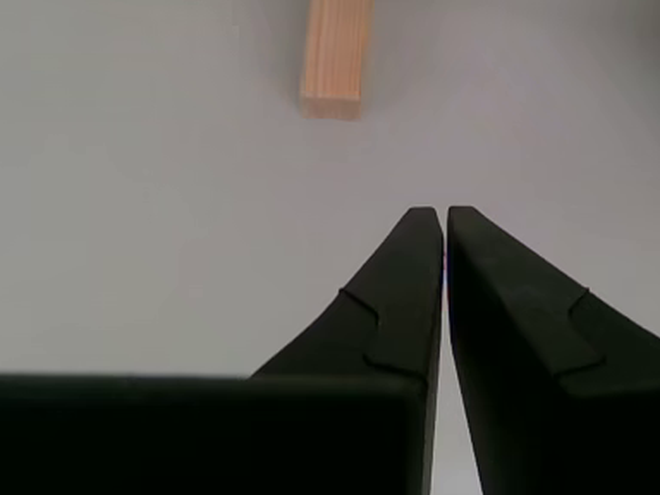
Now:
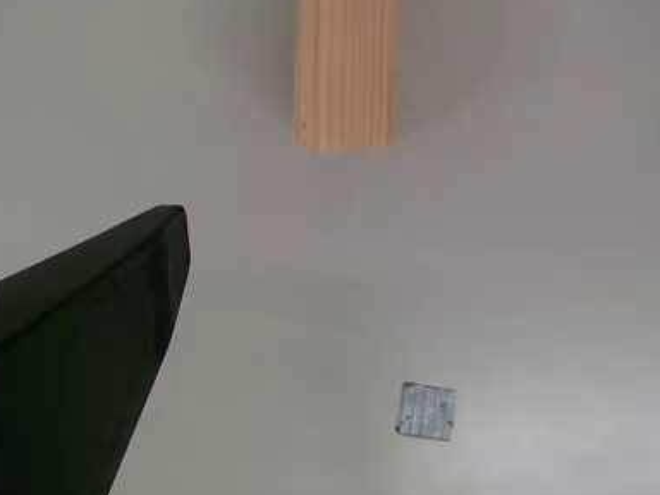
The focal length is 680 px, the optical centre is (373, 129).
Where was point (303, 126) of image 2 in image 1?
[308, 79]
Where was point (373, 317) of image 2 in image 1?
[342, 242]
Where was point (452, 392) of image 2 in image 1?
hidden
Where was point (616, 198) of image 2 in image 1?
[509, 166]
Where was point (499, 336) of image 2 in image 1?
hidden
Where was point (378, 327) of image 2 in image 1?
[345, 249]
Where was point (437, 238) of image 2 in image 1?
[388, 188]
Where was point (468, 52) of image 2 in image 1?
[412, 67]
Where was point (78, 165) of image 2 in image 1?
[142, 128]
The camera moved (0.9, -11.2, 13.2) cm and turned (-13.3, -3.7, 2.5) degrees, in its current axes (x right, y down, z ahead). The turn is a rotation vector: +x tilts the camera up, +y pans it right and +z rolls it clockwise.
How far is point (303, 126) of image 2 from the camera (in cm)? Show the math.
Match in image 1: (308, 79)
Lens distortion: small
With the camera's turn undone = (308, 79) rotated by (13.3, 3.7, -2.5) degrees = (345, -83)
Parallax in y = -83 - 126 = -209 px
Pixels from centre = -83 - 129 = -212 px
Depth = (focal length · move down - pixels from centre · move ahead) / parallax = (680 · (-11.2) - (-212) · 13.2) / (-209) = (-7616 - (-2798.4)) / (-209) = -4817.6 / (-209) = 23.1 cm
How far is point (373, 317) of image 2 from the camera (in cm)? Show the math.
Match in image 1: (342, 242)
Lens distortion: small
With the camera's turn undone = (342, 242) rotated by (13.3, 3.7, -2.5) degrees = (388, 83)
Parallax in y = 83 - 317 = -234 px
Pixels from centre = 83 - 129 = -46 px
Depth = (focal length · move down - pixels from centre · move ahead) / parallax = (680 · (-11.2) - (-46) · 13.2) / (-234) = (-7616 - (-607.2)) / (-234) = -7008.8 / (-234) = 30.0 cm
